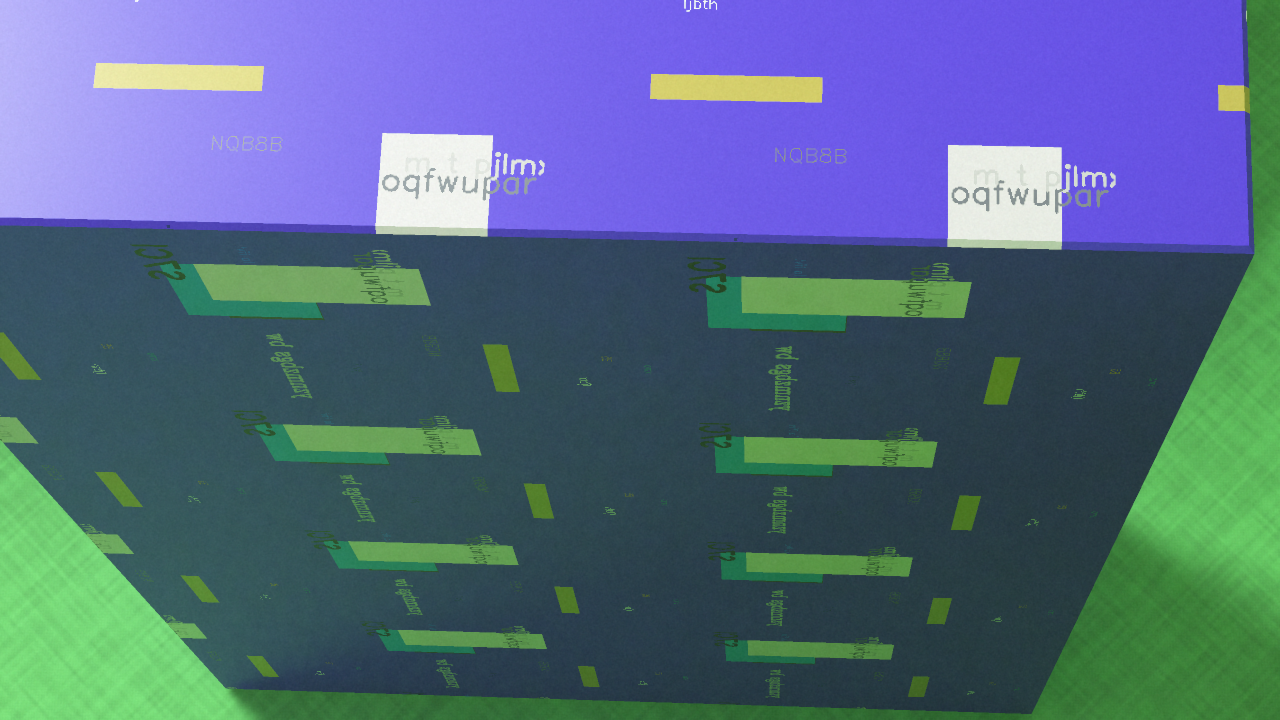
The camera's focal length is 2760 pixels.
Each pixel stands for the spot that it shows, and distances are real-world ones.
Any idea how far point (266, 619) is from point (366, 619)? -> 0.8 in
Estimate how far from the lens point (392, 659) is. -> 23.7 in
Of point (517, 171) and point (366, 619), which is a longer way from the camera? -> point (366, 619)
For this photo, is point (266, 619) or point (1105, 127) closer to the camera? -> point (1105, 127)
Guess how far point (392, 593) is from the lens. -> 21.4 in
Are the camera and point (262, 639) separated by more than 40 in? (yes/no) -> no
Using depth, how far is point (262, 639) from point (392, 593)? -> 2.2 in
